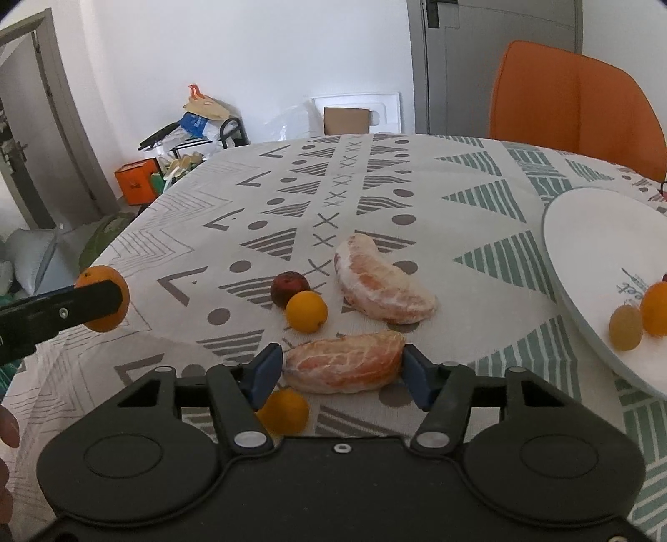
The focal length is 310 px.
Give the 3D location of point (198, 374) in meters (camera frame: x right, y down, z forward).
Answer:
(-0.091, 0.062, 0.175)

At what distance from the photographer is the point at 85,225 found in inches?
81.15

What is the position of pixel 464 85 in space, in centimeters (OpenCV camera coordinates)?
(58.9, -92.7, 122.1)

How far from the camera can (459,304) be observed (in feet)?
0.612

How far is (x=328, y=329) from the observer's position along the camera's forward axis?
0.189 m

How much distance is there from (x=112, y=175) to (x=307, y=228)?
262.2cm

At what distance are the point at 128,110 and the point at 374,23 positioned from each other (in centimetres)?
179.6

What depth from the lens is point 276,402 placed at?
12.5cm

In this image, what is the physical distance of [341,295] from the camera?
0.206m

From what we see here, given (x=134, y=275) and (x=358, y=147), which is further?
(x=358, y=147)

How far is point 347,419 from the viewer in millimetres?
147

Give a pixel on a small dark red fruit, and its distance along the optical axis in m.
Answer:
[289,287], 0.194 m

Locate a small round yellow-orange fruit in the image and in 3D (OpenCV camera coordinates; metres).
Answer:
(307, 311), at (-0.021, 0.020, 0.179)

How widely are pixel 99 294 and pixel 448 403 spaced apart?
0.170 meters

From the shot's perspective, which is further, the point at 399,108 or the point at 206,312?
the point at 399,108

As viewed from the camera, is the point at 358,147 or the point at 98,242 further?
the point at 98,242

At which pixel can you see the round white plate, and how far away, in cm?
[584, 234], 18.9 cm

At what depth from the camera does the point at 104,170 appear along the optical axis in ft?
6.090

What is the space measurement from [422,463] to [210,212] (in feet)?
1.072

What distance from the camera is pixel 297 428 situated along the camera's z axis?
0.126m
